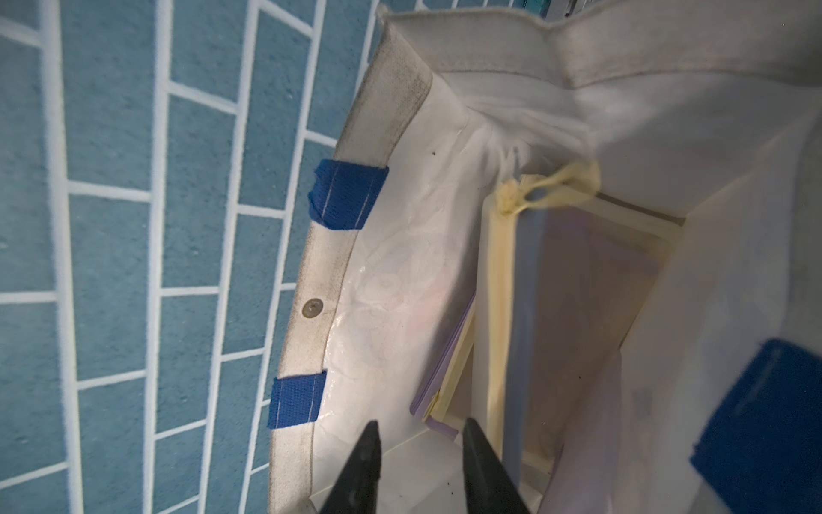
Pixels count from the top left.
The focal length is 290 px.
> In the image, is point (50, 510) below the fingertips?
Yes
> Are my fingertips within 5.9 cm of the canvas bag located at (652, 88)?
No
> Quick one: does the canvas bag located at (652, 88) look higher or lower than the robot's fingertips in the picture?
Higher
